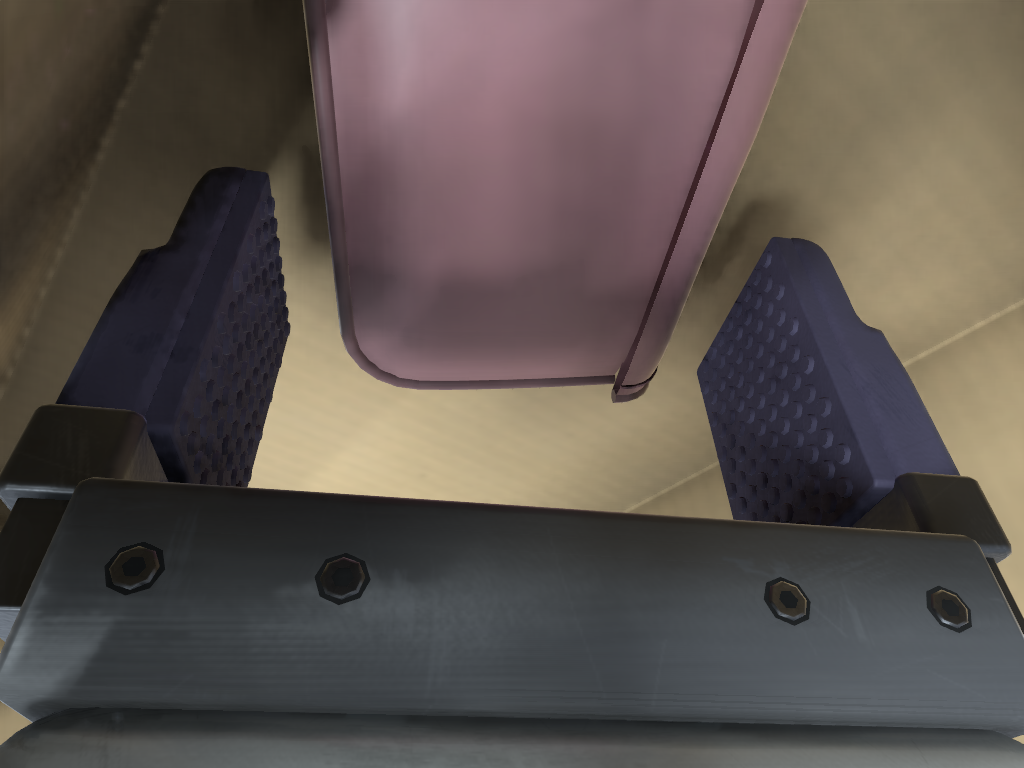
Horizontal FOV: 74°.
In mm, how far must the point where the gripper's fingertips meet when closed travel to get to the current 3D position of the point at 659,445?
101

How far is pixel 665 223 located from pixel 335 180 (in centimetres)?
5.5

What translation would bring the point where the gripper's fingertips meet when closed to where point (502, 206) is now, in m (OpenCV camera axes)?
(-0.002, -0.010, -0.022)

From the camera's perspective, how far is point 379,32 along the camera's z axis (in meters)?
0.087

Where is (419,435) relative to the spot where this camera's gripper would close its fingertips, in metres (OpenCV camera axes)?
(-0.029, 0.034, 0.075)

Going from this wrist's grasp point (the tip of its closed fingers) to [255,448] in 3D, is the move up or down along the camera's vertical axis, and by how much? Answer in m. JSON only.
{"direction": "down", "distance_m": 0.030}

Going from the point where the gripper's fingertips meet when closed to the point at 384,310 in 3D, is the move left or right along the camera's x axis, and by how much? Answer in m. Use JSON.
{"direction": "left", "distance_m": 0.024}

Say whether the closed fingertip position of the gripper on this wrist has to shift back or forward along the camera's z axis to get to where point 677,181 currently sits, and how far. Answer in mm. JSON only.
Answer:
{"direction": "back", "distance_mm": 20}

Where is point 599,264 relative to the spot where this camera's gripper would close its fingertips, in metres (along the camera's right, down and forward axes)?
(0.015, -0.002, -0.009)

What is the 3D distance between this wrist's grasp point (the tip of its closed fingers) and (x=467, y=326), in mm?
12

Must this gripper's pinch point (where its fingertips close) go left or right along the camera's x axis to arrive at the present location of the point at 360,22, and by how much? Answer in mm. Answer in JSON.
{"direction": "left", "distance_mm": 20}

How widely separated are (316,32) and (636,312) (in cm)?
7.3

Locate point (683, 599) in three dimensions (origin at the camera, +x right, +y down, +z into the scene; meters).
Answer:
(0.017, 0.021, 0.066)

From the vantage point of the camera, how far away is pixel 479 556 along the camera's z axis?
65mm

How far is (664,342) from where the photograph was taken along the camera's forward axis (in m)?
0.139

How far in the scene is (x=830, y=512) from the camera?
0.319 ft

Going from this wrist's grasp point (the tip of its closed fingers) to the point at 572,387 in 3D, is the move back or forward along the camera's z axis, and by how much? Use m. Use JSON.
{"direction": "forward", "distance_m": 0.059}

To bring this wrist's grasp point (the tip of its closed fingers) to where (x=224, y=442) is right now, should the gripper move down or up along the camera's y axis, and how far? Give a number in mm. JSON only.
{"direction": "down", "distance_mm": 27}

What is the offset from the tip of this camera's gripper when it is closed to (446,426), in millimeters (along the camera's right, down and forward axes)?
(-20, 31, 72)

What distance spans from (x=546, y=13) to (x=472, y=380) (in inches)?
3.03
